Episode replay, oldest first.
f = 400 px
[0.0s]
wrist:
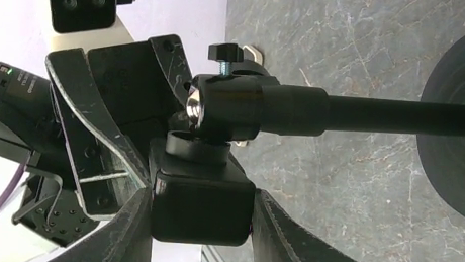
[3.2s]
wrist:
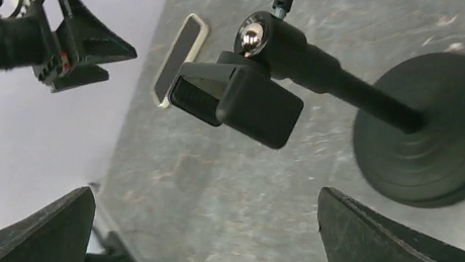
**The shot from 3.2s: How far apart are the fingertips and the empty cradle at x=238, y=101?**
about 0.039 metres

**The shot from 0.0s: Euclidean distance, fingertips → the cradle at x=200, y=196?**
about 0.014 metres

